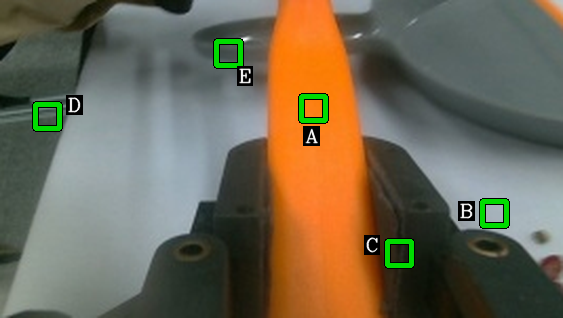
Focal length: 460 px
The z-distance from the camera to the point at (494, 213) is 21.5cm.
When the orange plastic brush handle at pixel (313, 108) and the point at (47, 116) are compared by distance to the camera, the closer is the orange plastic brush handle at pixel (313, 108).
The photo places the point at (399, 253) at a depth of 7.6cm.
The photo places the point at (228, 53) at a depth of 24.8cm.
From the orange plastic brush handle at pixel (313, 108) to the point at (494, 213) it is 15.5cm.
